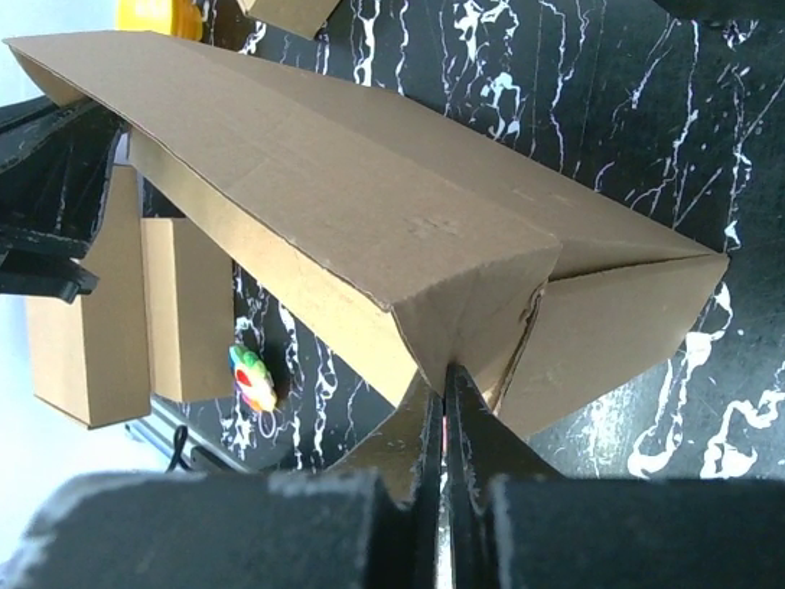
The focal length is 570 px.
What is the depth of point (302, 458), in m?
0.536
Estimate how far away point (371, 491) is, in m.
0.038
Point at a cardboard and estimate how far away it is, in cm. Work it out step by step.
Pixel: (186, 269)
Edges: (147, 310), (232, 306)
Apparent span = sqrt((232 - 147)^2 + (310 - 306)^2) = 85 px
Actual span: about 8.5 cm
Depth = focal length * actual span / apparent span = 570 * 8.5 / 85 = 57.0 cm
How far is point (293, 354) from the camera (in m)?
0.529
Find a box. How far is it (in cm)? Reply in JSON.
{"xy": [426, 247], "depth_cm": 12.5}
